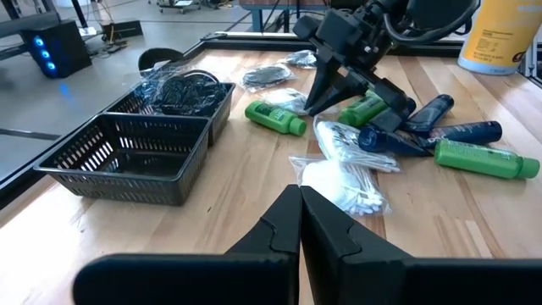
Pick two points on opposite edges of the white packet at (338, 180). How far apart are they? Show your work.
Physical size ≈ 13.1 cm
Edge pixels: (298, 156), (390, 211)
Size in pixels = sqrt((390 - 298)^2 + (211 - 156)^2) = 107 px
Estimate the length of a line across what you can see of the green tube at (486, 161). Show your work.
Physical size ≈ 3.1 cm
Edge pixels: (484, 174), (489, 148)
Size in pixels = sqrt((489 - 484)^2 + (174 - 148)^2) = 26 px
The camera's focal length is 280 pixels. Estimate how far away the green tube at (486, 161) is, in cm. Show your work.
Depth = focal length * physical size / size in pixels = 280 * 3.1 / 26 = 33.4 cm
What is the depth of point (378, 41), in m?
0.332
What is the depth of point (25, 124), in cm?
240.6
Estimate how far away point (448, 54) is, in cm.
66.9
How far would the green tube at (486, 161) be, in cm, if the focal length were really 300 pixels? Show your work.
Depth = focal length * physical size / size in pixels = 300 * 3.1 / 26 = 35.8 cm
